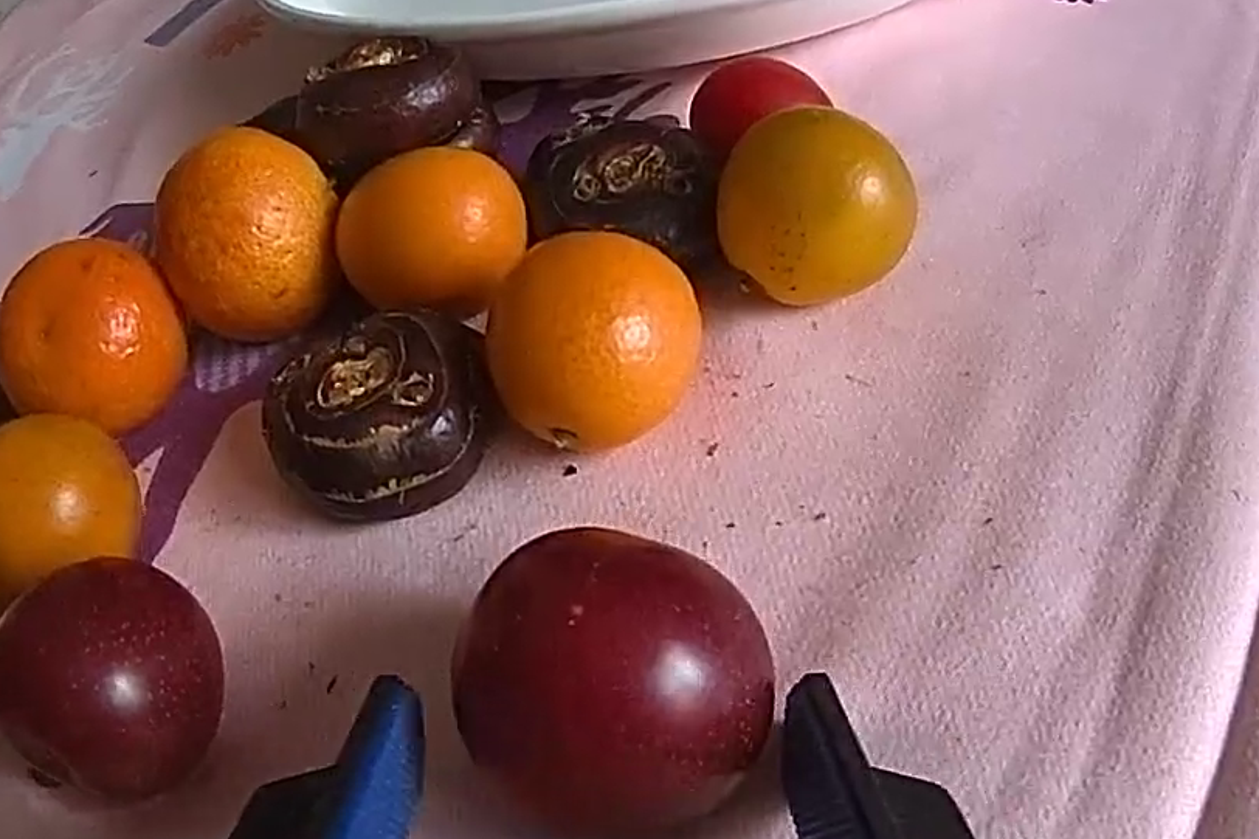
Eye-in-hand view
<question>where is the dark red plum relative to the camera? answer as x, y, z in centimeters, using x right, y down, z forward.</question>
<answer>(0.1, 2.4, 10.4)</answer>
